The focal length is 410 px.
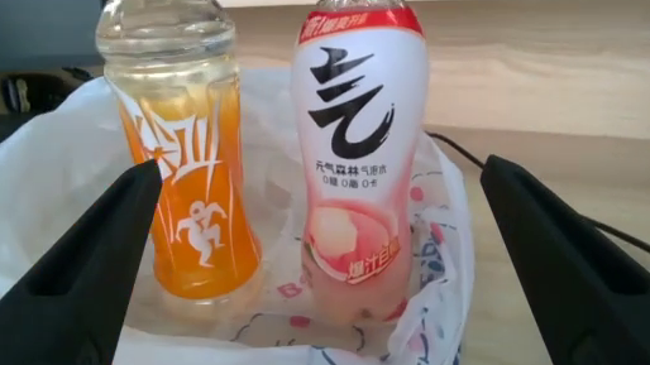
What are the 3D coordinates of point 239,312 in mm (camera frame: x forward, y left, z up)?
(254, 54, -82)

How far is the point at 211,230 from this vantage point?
23.0 cm

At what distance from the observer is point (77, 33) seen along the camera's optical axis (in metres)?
0.48

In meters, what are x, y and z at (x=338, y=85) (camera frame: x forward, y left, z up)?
(0.178, -0.005, 0.042)

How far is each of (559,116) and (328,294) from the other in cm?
40.7

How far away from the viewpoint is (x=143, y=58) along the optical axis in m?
0.18

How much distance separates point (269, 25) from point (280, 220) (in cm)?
30.3

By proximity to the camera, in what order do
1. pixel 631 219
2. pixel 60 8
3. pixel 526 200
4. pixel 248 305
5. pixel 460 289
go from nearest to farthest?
pixel 526 200, pixel 460 289, pixel 248 305, pixel 631 219, pixel 60 8

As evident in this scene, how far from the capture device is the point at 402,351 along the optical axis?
186mm

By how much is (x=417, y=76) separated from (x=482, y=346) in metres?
0.16

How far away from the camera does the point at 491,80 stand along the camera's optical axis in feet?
1.65

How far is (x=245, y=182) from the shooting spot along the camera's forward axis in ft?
1.26

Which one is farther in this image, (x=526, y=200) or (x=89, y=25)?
(x=89, y=25)

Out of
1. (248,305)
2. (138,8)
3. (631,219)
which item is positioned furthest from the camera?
(631,219)

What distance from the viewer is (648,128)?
48.9cm

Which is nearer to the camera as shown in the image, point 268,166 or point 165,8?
point 165,8

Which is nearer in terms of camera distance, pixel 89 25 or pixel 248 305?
pixel 248 305

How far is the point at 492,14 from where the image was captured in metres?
0.47

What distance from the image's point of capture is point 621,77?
1.544 feet

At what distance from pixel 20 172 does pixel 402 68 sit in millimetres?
196

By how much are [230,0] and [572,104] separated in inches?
15.74

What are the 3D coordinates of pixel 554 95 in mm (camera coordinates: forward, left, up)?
(495, -263, 100)
